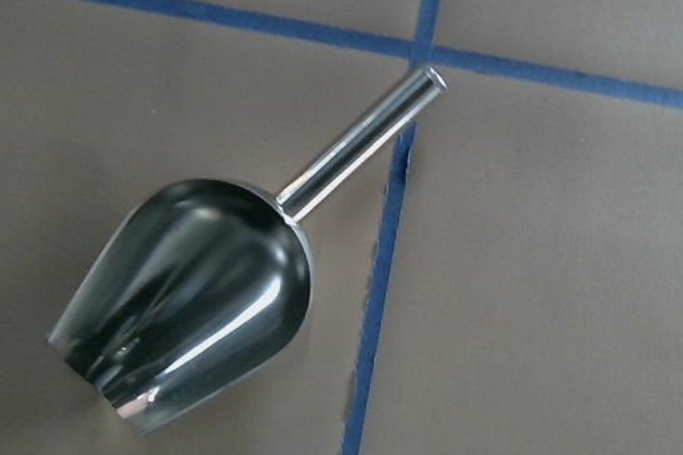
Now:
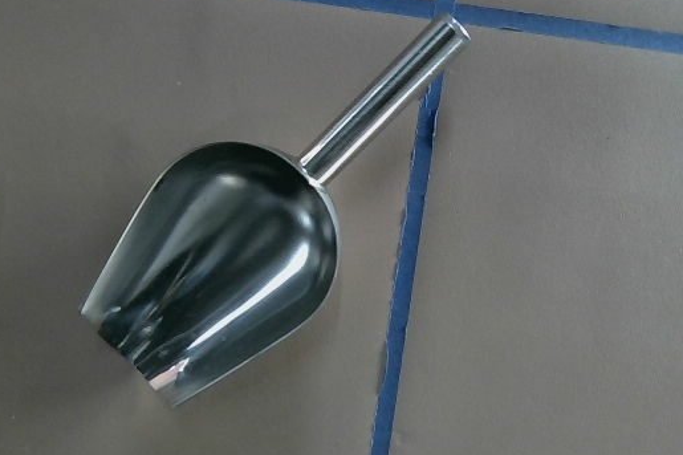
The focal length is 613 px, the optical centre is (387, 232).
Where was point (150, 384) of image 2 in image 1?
[118, 412]
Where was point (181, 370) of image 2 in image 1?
[150, 399]
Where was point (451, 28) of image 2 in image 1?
[429, 78]
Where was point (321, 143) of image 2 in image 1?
[298, 182]
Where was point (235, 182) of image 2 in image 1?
[210, 215]
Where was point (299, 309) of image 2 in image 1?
[271, 342]
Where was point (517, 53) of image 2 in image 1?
[490, 95]
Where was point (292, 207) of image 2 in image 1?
[267, 241]
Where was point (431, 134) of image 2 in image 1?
[405, 170]
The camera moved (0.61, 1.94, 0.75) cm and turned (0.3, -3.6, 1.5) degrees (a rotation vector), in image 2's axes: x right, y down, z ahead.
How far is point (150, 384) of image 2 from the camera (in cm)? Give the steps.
Match in image 1: (118, 412)
Lens distortion: small
Without the rotation = (118, 412) rotated by (-0.3, 3.6, -1.5) degrees = (167, 417)
Shift in y = 417 - 384 = 33 px
Pixels from centre = 417 - 232 = 185 px
Depth = (focal length * move down - pixels from centre * move ahead) / shift = (613 * 1.94 - 185 * 0.75) / 33 = (1189.22 - 138.75) / 33 = 1050.47 / 33 = 31.8 cm
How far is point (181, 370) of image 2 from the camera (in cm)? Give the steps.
Match in image 1: (150, 399)
Lens distortion: small
Without the rotation = (150, 399) rotated by (-0.3, 3.6, -1.5) degrees = (197, 404)
Shift in y = 404 - 370 = 34 px
Pixels from centre = 404 - 232 = 172 px
Depth = (focal length * move down - pixels from centre * move ahead) / shift = (613 * 1.94 - 172 * 0.75) / 34 = (1189.22 - 129) / 34 = 1060.22 / 34 = 31.2 cm
